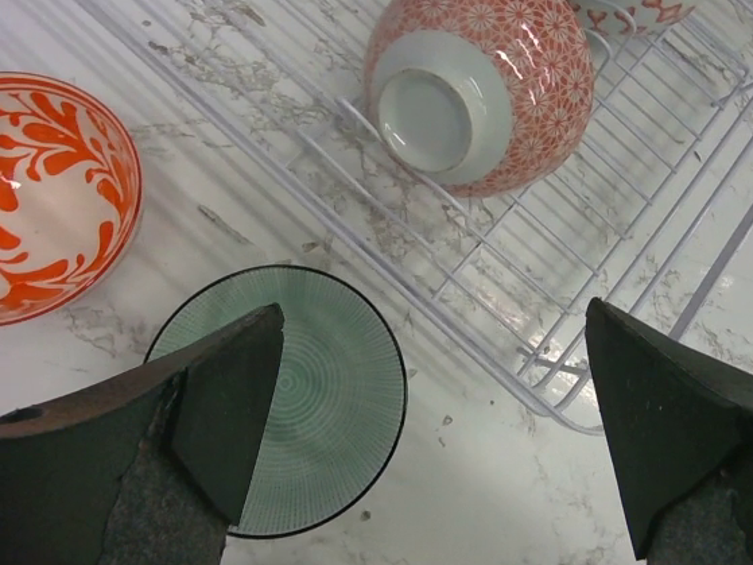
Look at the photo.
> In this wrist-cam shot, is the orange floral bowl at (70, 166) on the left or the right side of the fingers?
left
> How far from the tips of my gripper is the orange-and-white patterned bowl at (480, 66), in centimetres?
approx. 11.0 cm
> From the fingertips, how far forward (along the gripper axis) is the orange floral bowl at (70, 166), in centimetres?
approx. 12.4 cm
